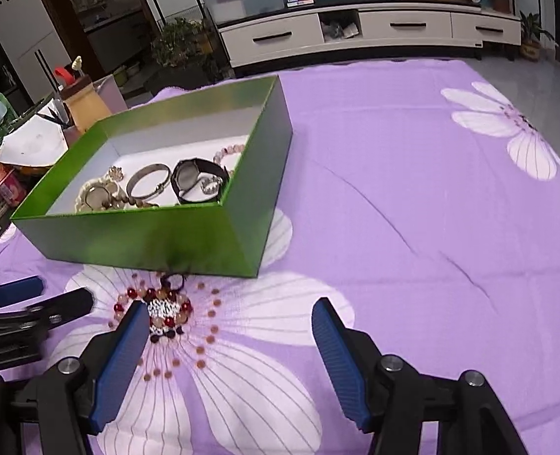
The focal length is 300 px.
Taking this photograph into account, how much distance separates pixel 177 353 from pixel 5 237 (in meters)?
0.426

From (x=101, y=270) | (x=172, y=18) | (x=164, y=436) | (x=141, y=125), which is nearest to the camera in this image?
(x=164, y=436)

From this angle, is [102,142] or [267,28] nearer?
[102,142]

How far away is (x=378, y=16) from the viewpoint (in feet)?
4.546

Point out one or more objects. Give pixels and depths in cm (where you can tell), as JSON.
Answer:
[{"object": "purple flowered cloth", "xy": [409, 227], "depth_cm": 22.2}, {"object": "green box", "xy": [148, 231], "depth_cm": 19.8}, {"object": "bracelet", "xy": [163, 308]}]

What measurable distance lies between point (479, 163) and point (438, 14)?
5.814ft

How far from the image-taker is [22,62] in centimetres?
179.9

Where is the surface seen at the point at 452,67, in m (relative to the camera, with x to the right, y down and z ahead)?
(0.311, -0.269, 0.412)

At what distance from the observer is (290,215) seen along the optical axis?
0.842 feet

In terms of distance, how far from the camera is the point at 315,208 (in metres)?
0.257

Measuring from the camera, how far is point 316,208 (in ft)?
0.841

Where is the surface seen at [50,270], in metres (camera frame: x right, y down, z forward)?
(-0.259, 0.050, 0.273)

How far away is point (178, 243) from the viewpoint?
0.202m

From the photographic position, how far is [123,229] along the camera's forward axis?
20.1 centimetres

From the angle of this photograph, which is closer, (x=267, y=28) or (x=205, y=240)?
(x=205, y=240)

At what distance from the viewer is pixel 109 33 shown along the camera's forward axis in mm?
2432

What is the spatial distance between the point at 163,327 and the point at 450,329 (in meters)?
0.198

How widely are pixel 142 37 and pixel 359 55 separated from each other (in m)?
2.914
